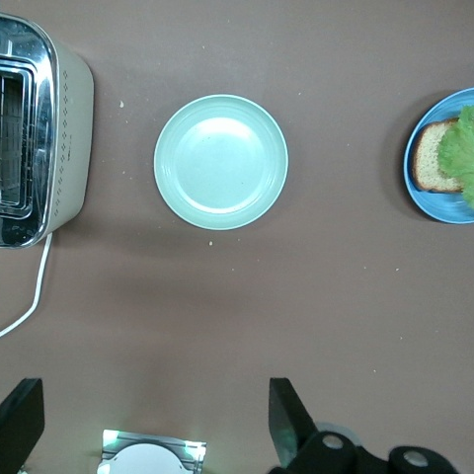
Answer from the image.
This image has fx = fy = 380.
Input: The toaster: how far in front of the fingers, along the direction the hand points? No need to be exact.
Output: 10 inches
Input: Which way should you move, and how far in each direction, so you point directly at the toaster? No need to be exact.
Output: left 6 inches, then up 8 inches
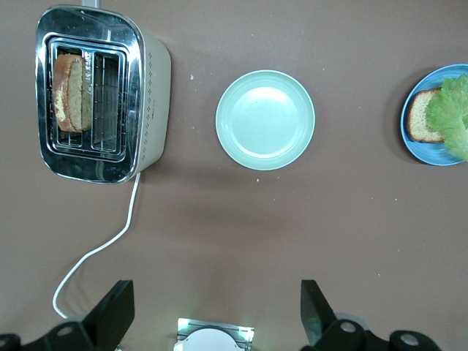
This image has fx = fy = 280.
Input: The toaster: how far in front of the fingers, along the direction the hand points? No need to be exact.
Output: 10 inches
Input: Which way should you move, and how far in each direction, so you point directly at the toaster? No need to be exact.
Output: left 6 inches, then up 8 inches
